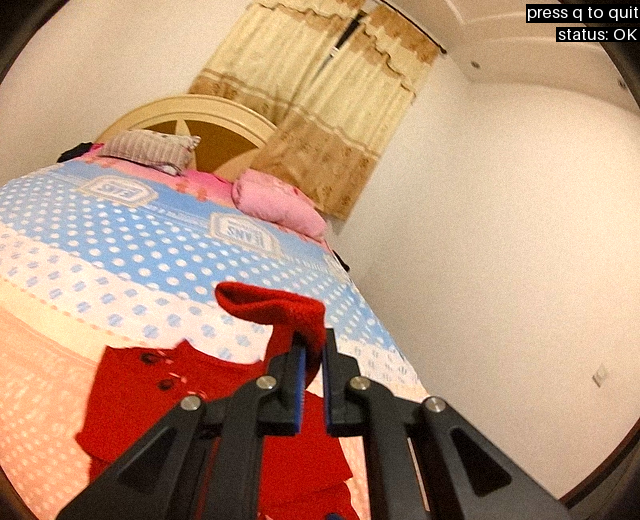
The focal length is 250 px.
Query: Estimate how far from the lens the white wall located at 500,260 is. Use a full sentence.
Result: The depth of the white wall located at 500,260 is 111.5 centimetres.
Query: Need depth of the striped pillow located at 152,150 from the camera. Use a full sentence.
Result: From the viewpoint of this photo, the striped pillow located at 152,150 is 104.9 centimetres away.
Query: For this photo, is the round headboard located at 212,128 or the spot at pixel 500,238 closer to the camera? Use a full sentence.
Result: From the camera's viewpoint, the closer of the round headboard located at 212,128 and the spot at pixel 500,238 is the spot at pixel 500,238.
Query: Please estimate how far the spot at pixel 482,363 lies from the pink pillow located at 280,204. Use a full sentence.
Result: Measured in 3D, the distance from the spot at pixel 482,363 to the pink pillow located at 280,204 is 143.7 centimetres.
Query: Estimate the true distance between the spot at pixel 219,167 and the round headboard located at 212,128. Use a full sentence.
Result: The straight-line distance between the spot at pixel 219,167 and the round headboard located at 212,128 is 28.5 centimetres.
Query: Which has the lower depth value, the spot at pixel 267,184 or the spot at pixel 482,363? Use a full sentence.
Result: The spot at pixel 267,184 and the spot at pixel 482,363 differ in depth, and the closer of them is the spot at pixel 482,363.
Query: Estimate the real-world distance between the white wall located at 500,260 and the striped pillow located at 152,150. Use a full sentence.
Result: As the crow flies, the white wall located at 500,260 to the striped pillow located at 152,150 is 210.6 centimetres.
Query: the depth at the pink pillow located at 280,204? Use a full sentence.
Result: By my estimate, the pink pillow located at 280,204 is 125.6 centimetres from the camera.
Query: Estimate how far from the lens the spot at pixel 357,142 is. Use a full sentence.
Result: The z-distance from the camera to the spot at pixel 357,142 is 161.7 centimetres.
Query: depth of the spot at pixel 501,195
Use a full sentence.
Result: The camera's distance to the spot at pixel 501,195 comes out to 115.7 centimetres.
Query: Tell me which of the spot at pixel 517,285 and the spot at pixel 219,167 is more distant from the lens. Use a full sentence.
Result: Of the spot at pixel 517,285 and the spot at pixel 219,167, the camera is farther from the spot at pixel 219,167.
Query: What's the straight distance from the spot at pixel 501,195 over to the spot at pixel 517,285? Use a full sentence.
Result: Measured in 3D, the distance from the spot at pixel 501,195 to the spot at pixel 517,285 is 59.7 centimetres.
